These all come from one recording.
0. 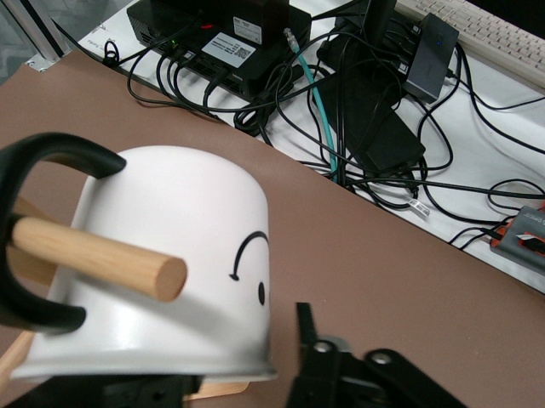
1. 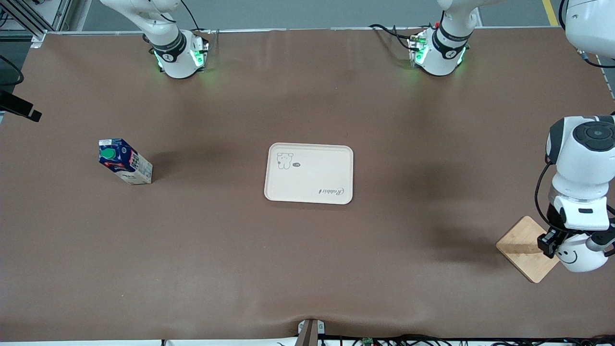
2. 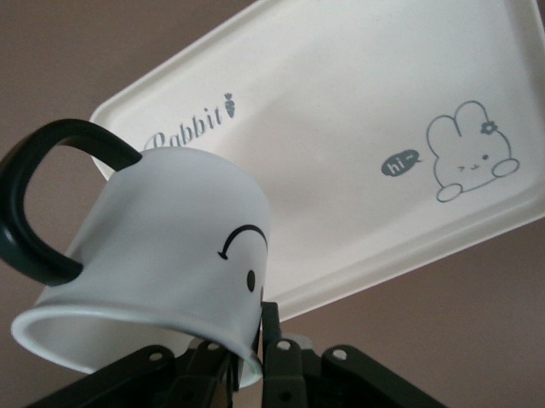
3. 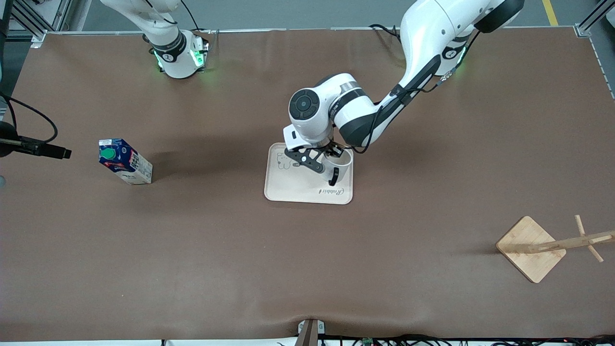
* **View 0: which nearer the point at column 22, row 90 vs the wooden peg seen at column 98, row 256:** the wooden peg seen at column 98, row 256
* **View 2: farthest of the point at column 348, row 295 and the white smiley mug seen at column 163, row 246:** the point at column 348, row 295
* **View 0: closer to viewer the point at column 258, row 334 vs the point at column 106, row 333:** the point at column 106, row 333
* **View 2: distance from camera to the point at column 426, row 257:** 10.2 in
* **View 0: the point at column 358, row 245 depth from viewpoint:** 16.7 in
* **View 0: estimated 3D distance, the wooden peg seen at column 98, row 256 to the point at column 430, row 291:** 16.2 in
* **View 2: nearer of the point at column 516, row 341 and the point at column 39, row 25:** the point at column 39, row 25
